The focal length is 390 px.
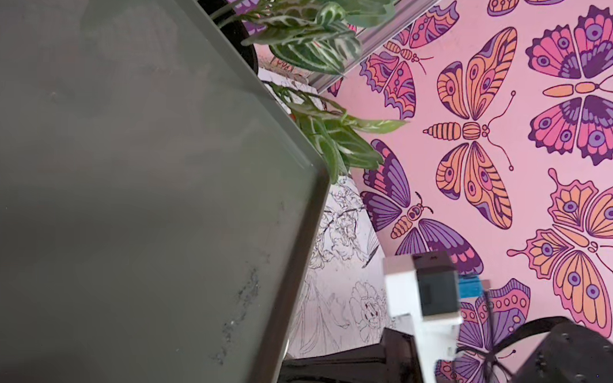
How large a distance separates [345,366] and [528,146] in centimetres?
53.4

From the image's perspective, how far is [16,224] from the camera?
110 millimetres

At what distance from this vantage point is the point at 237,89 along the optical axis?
21.3 cm

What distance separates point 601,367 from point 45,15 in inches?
11.95

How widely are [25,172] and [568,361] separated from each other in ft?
0.87

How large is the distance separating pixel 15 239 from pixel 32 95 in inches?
1.69

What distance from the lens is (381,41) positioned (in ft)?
2.46

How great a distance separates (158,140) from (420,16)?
673 mm

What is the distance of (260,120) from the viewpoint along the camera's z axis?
8.55 inches

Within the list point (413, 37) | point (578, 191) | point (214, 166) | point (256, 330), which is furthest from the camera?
point (413, 37)

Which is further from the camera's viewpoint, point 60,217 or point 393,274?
point 393,274

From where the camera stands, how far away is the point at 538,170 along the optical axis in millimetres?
611

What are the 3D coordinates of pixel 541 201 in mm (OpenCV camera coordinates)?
(396, 16, 611)

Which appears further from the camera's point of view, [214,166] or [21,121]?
[214,166]

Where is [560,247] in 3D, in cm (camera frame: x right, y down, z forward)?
(42.5, 8.8, 59.7)

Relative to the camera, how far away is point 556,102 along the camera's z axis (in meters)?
0.59

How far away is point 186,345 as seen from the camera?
0.426 feet

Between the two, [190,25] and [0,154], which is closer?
[0,154]

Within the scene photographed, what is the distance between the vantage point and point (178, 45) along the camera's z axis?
18.9 centimetres

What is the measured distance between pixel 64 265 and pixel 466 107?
67.9cm

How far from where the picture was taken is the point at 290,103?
0.24m

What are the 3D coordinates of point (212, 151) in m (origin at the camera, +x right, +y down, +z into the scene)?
(-0.040, -0.016, 0.177)

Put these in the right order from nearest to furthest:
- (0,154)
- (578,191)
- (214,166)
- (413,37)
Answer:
(0,154) < (214,166) < (578,191) < (413,37)
